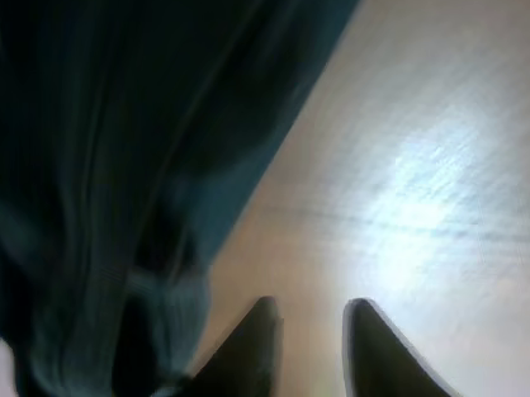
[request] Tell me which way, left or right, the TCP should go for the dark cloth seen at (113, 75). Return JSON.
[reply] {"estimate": "left"}
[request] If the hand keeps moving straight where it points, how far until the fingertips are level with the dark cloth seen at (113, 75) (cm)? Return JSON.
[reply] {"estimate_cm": 5.4}
